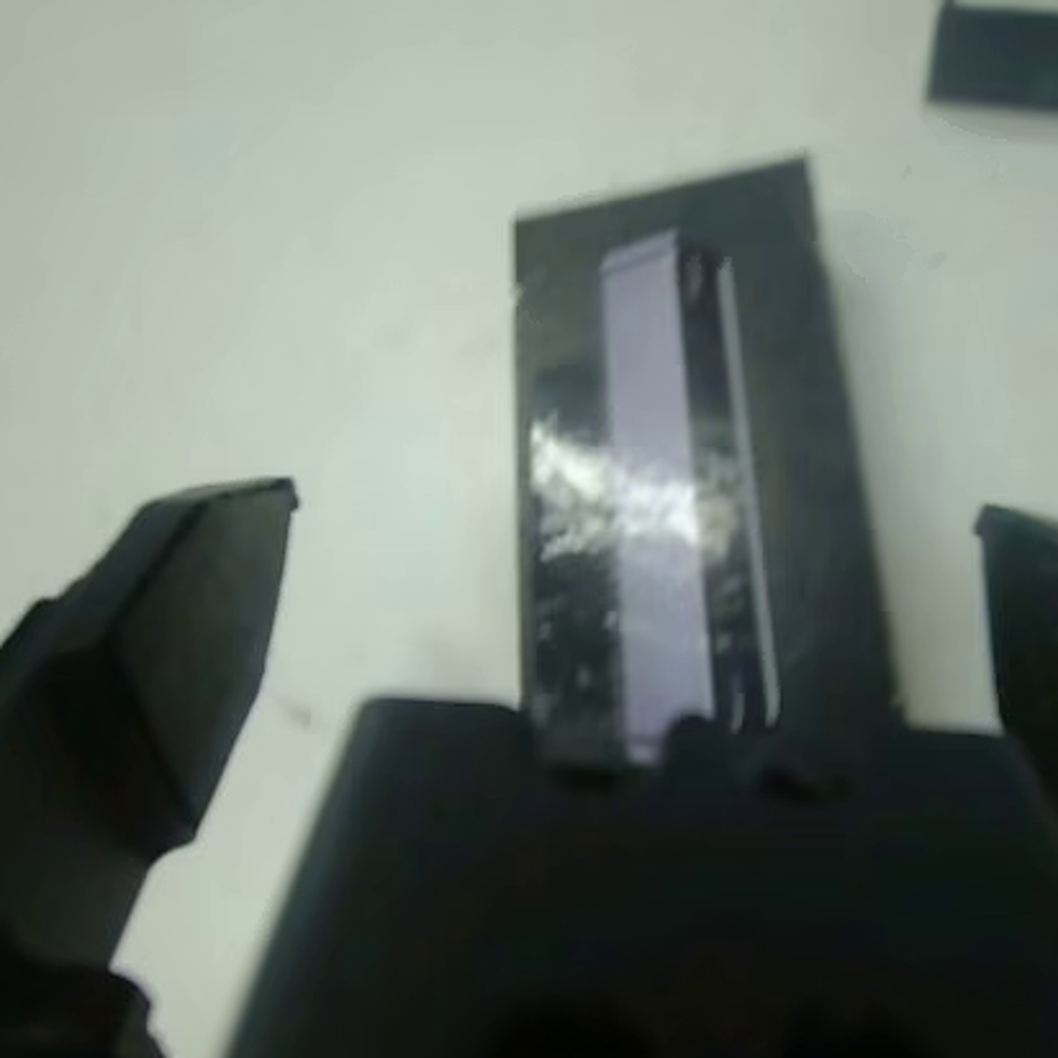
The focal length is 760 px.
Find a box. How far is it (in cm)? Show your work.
Location: (699, 581)
Opposite edges: (521, 506), (856, 450)
Size in pixels = sqrt((856 - 521)^2 + (506 - 450)^2) = 340 px
True size ≈ 4.9 cm
Depth = focal length * true size / size in pixels = 760 * 4.9 / 340 = 11.0 cm
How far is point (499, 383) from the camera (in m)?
0.16
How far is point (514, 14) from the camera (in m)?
0.19
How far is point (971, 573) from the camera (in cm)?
12.5
